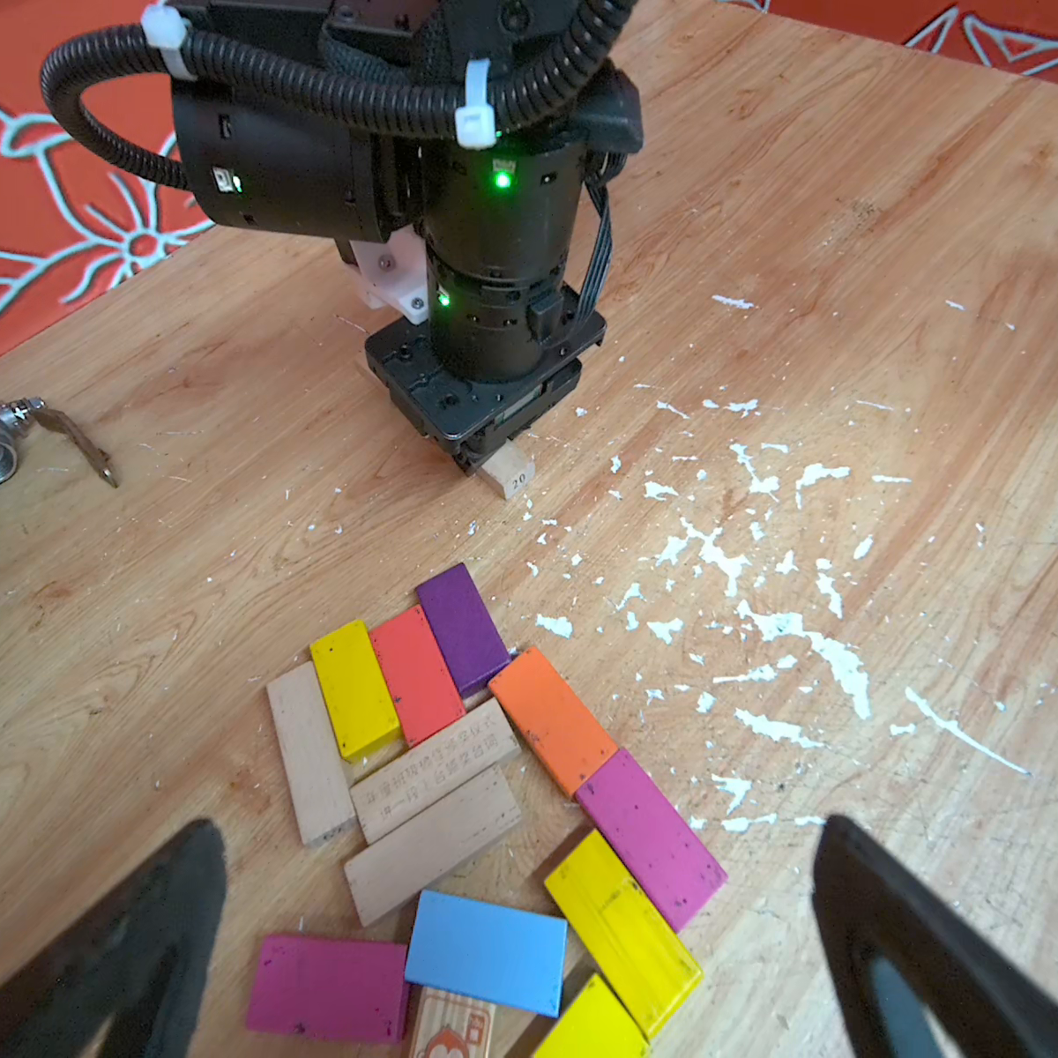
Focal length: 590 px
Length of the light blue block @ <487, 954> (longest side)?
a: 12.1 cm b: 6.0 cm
b
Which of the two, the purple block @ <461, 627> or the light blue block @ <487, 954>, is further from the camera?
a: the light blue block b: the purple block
b
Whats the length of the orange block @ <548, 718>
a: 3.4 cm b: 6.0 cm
b
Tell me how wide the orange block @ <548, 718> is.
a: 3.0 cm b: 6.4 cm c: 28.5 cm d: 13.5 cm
a
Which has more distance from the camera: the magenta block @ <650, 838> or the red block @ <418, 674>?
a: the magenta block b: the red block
b
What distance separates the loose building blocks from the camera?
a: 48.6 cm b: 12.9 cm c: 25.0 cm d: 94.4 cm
c
